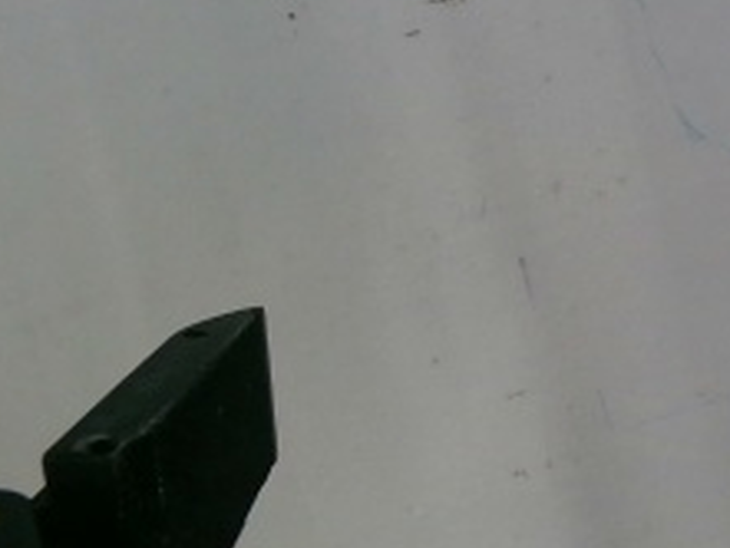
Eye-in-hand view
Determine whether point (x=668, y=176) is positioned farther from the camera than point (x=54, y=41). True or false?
False
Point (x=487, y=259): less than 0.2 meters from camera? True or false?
False
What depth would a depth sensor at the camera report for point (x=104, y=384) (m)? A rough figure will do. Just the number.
0.26
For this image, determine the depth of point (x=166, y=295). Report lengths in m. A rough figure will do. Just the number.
0.26
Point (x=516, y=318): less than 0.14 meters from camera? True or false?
False
